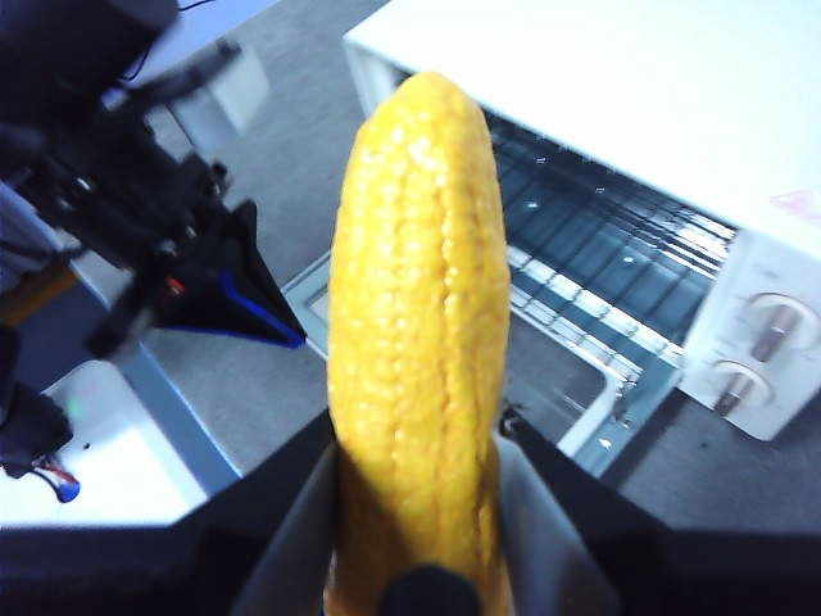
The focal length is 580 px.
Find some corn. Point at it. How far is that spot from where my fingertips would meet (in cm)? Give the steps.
Where the fingertips would meet: pixel (420, 417), depth ≈ 13.4 cm
Corn: pixel (413, 335), depth ≈ 9.8 cm
Forward = object depth - fingertip depth = 9.8 - 13.4 = -3.6 cm
Right of the fingertips ≈ -0.1 cm
Down from the fingertips ≈ -2.1 cm
Straight-line distance = √(forward² + right² + down²) = √((-3.6)² + (-0.1)² + (-2.1)²) = 4.2 cm
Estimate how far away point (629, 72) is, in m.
0.348
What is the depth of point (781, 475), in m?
0.405
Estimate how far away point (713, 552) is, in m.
0.056
